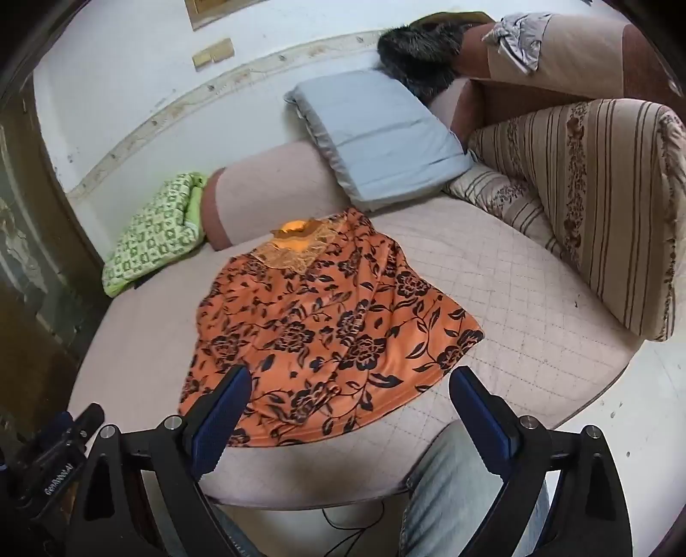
Q1. How much further away from here is the spot at <429, 149> than the spot at <564, 226>, in metres? Reply in plain English.
A1. Seen from the camera, the spot at <429, 149> lies further off than the spot at <564, 226> by about 0.311 metres.

Q2. How much further away from here is the spot at <287, 188> than the spot at <379, 159>, in metres? Reply in plain English.
A2. Seen from the camera, the spot at <287, 188> lies further off than the spot at <379, 159> by about 0.106 metres.

Q3. How much further away from here is the spot at <243, 210> than the spot at <553, 212>, in metres? Reply in plain English.
A3. Seen from the camera, the spot at <243, 210> lies further off than the spot at <553, 212> by about 0.394 metres.

Q4. What's the z-distance of the spot at <557, 283> from the camera, in metres? Reply in plain English.
A4. The spot at <557, 283> lies at roughly 0.349 metres from the camera.

Q5. Could you work out the distance between the spot at <553, 212> and the spot at <564, 226>, in metres? Reply in plain English.
A5. The straight-line distance between the spot at <553, 212> and the spot at <564, 226> is 0.045 metres.

